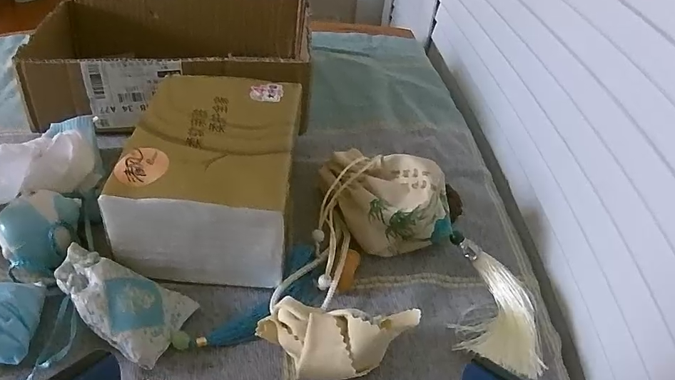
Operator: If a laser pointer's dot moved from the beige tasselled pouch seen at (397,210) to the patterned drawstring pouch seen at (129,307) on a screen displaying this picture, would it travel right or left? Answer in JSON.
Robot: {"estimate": "left"}
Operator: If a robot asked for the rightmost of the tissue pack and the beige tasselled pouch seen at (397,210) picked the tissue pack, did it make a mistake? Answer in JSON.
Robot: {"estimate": "yes"}
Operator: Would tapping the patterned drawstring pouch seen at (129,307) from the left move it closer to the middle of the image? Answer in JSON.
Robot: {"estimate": "yes"}
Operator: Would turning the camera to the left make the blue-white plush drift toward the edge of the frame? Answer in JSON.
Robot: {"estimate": "no"}
